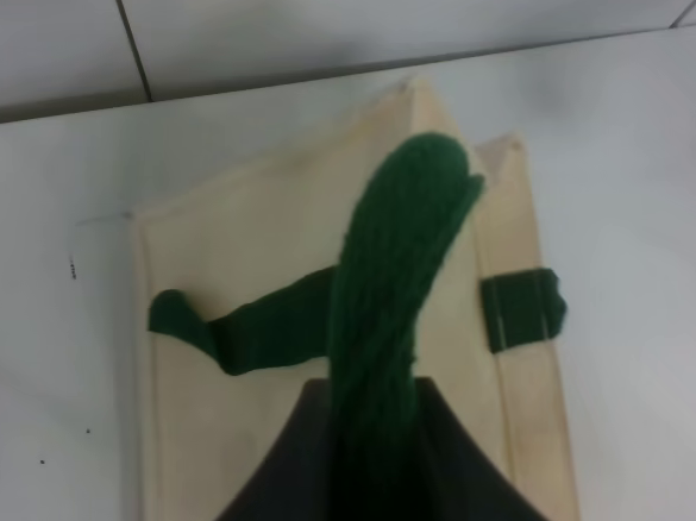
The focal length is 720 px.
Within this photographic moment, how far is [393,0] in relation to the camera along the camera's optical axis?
47.5 centimetres

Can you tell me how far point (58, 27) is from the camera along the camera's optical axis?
443mm

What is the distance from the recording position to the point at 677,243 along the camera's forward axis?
52.0cm

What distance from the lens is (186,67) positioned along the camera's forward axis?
0.506 meters

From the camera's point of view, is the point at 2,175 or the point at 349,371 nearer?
the point at 349,371

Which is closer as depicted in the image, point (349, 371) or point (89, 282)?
point (349, 371)

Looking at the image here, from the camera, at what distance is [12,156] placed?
0.488 meters

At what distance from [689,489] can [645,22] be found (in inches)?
13.53

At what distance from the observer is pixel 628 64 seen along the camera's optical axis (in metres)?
0.555

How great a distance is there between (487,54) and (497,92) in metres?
0.041

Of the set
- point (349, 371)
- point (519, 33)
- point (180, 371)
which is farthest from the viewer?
point (519, 33)

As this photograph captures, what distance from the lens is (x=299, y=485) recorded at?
0.088 meters

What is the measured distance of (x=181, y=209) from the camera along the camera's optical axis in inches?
19.08

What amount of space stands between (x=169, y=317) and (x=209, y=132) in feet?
0.451

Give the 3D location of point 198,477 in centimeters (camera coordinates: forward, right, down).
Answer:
(43.6, -9.0, 13.0)

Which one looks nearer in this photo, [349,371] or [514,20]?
[349,371]

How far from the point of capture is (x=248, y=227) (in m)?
0.466

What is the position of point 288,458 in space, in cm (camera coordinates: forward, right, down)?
(9.4, -0.8, 2.6)

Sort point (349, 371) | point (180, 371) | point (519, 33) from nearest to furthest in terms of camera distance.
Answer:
point (349, 371), point (180, 371), point (519, 33)

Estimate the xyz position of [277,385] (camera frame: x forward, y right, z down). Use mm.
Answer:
(435, -42, 76)

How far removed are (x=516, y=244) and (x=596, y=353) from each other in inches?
3.60

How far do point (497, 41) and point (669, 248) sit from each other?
19.7 cm

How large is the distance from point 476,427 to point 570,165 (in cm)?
20.9
